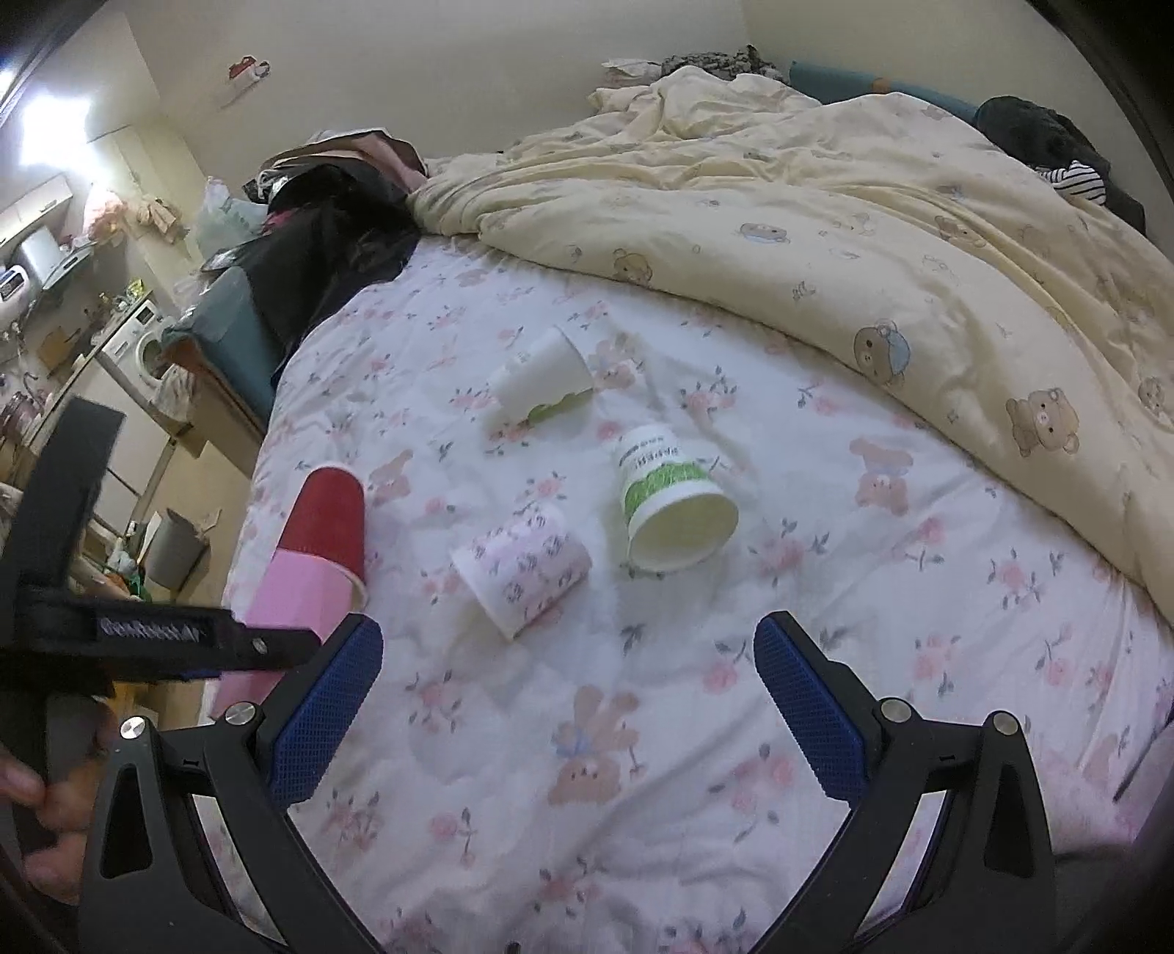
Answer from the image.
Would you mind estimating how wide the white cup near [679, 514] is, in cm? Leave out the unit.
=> 6.2
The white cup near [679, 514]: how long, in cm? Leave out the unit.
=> 9.4
